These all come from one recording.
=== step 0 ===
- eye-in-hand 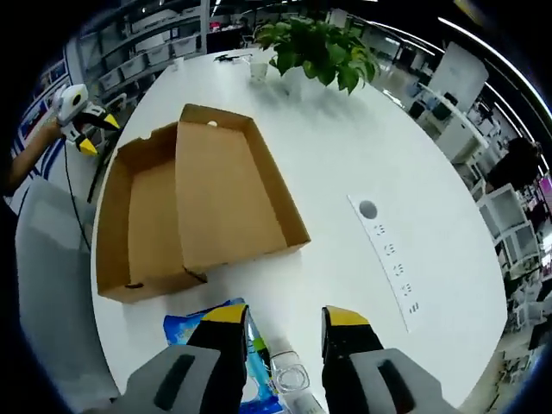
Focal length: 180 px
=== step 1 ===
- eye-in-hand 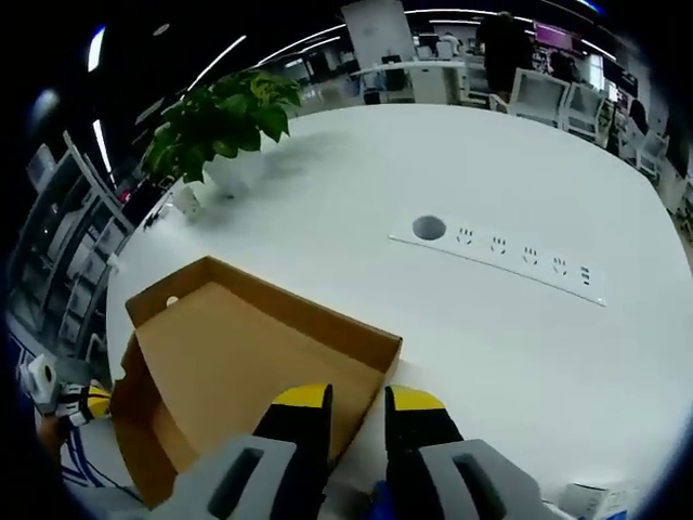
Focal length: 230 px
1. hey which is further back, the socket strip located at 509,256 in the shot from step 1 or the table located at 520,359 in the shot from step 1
The socket strip.
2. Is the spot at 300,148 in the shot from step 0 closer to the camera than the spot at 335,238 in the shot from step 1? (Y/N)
N.
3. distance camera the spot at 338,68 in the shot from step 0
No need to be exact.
34 cm.
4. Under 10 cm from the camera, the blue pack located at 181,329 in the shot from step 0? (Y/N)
N.
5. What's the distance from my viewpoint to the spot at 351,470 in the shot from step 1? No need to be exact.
14 cm.
